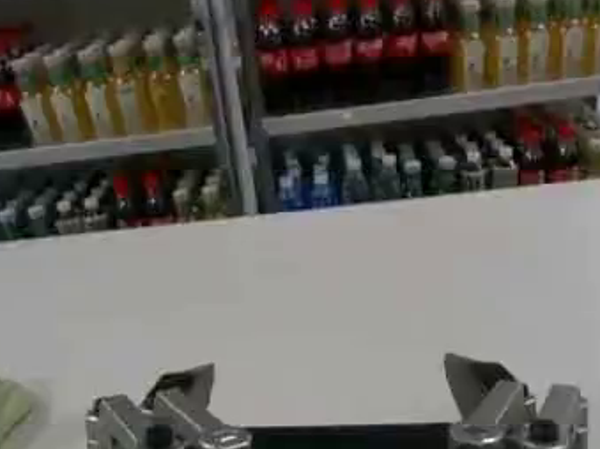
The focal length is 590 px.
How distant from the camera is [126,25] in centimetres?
154.3

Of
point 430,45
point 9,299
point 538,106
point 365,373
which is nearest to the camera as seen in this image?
point 365,373

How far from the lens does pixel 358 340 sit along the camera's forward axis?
42.7 centimetres

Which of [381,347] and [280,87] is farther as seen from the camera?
[280,87]

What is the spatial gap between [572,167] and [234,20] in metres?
0.837

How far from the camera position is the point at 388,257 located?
1.763 feet

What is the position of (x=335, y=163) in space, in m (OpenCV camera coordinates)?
(0.091, -0.153, 1.495)

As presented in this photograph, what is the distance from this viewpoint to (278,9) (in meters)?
1.290

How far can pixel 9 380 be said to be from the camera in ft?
1.422

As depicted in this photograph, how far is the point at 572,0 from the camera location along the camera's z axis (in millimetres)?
1248

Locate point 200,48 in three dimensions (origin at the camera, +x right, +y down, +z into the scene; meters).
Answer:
(-0.198, -0.351, 1.198)

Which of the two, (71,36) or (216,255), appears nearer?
(216,255)

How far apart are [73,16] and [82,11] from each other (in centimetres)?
2.8

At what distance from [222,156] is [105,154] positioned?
29.0 cm

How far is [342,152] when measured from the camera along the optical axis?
147.8 centimetres

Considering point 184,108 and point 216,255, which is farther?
point 184,108

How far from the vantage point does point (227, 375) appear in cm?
40.9

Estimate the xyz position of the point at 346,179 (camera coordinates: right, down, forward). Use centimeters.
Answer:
(10.9, -10.4, 137.9)

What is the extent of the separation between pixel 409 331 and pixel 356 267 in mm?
111

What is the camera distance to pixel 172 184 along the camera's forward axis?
1470 mm

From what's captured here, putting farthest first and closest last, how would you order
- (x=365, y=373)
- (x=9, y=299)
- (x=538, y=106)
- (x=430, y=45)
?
(x=538, y=106)
(x=430, y=45)
(x=9, y=299)
(x=365, y=373)

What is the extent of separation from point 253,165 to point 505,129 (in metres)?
0.654

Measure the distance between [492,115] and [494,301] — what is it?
1.176 m
